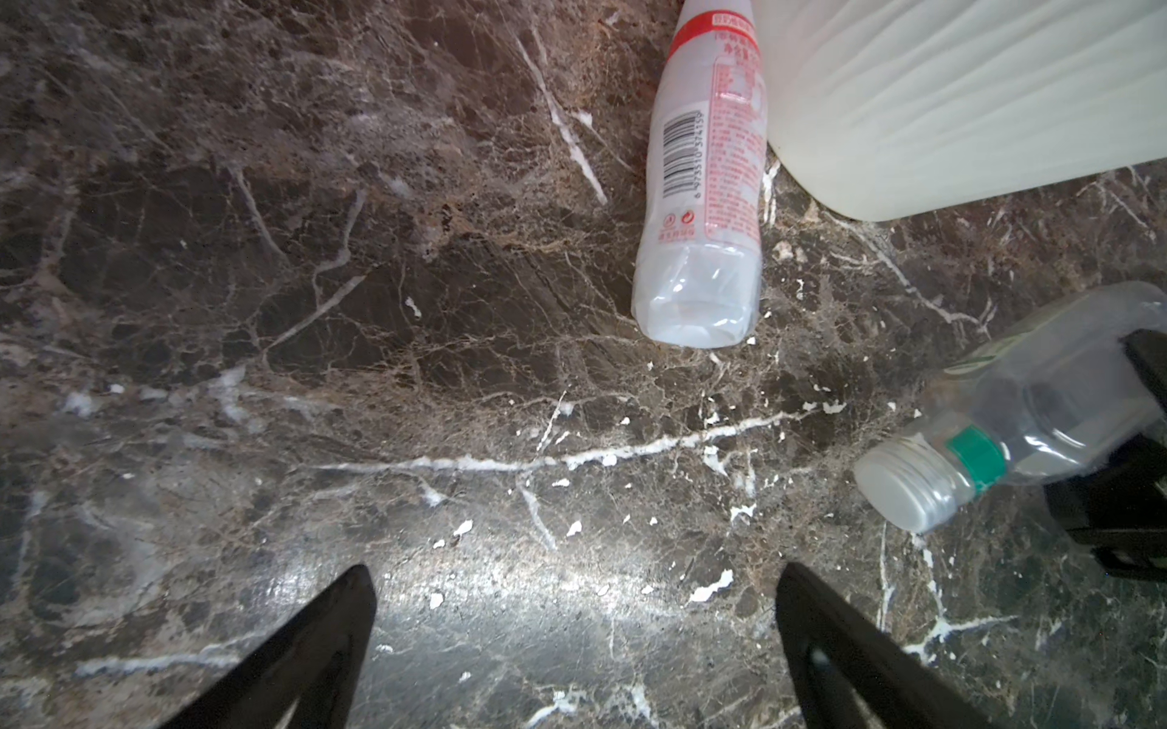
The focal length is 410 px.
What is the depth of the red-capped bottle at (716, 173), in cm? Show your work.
Actual size ≈ 5.1 cm
Edges: (647, 168), (762, 177)
Size in pixels = √((762 − 647)² + (177 − 168)²) = 115 px
Depth = focal length × actual size ÷ size in pixels = 410 × 5.1 ÷ 115 = 18.2 cm
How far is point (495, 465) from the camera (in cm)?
19.2
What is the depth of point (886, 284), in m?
0.288
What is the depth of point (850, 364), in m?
0.274
